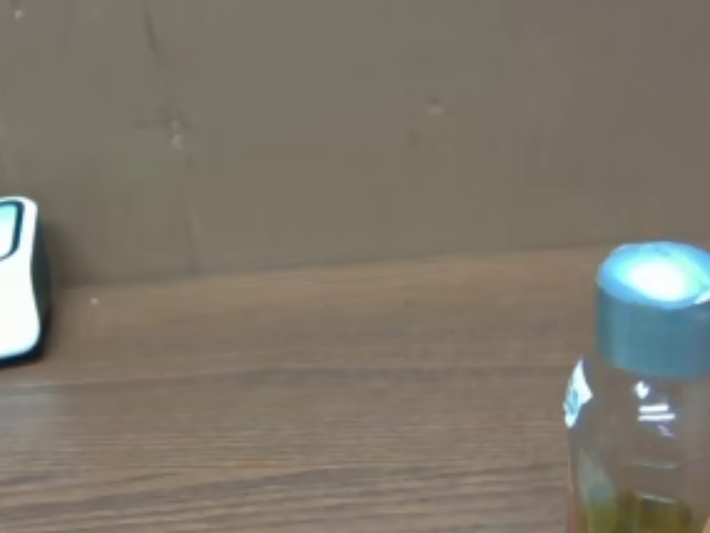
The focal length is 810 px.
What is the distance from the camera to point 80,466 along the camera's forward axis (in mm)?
424

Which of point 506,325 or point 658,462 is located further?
point 506,325

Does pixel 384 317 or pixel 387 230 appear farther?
pixel 387 230

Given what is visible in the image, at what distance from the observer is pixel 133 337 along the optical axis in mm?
561

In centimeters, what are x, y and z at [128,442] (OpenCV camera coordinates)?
(-12.9, 10.0, 44.4)

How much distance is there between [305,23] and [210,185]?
141mm

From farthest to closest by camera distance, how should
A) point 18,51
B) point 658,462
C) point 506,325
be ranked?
1. point 18,51
2. point 506,325
3. point 658,462

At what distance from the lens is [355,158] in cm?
60.8

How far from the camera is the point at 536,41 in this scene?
0.570 meters

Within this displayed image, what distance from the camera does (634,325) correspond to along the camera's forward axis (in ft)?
0.700

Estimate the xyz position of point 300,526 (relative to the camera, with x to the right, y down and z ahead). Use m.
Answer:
(-0.026, 0.121, 0.371)

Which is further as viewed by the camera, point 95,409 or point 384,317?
point 384,317

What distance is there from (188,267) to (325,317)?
0.148 m

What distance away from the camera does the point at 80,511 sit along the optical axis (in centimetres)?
38.9

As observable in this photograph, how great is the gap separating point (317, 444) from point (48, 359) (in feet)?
0.738

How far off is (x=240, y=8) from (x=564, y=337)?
1.012ft

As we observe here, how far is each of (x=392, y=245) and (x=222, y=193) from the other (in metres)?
0.137

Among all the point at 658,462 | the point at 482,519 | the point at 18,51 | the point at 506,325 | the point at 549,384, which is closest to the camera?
the point at 658,462

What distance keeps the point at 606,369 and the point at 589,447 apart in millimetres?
24

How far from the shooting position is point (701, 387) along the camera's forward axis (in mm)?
218

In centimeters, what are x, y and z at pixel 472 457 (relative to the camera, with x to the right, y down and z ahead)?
(5.6, 9.5, 41.0)

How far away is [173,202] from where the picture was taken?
628 mm

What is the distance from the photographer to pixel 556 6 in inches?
22.08
